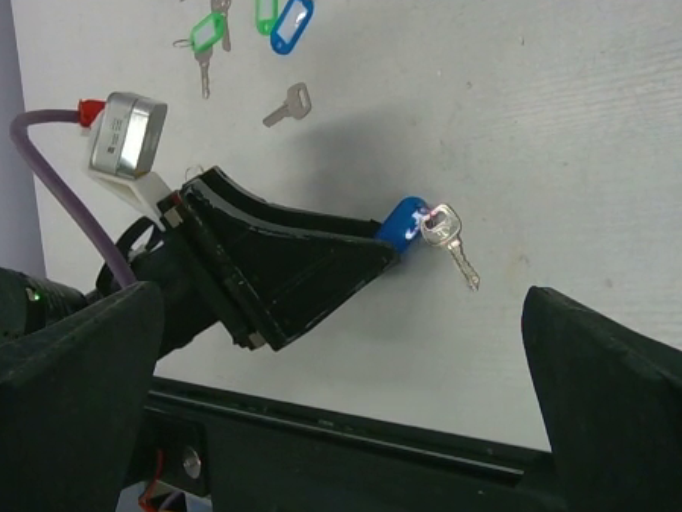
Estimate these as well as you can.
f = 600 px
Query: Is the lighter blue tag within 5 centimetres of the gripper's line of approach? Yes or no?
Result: no
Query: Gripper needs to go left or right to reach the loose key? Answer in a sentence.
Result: The loose key is positioned to the gripper's left.
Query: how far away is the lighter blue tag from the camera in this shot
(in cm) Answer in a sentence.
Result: As far as I can tell, the lighter blue tag is 42.5 centimetres from the camera.
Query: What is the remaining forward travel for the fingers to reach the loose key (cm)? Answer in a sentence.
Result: The gripper's remaining advance to be level with the loose key is 26.3 centimetres.
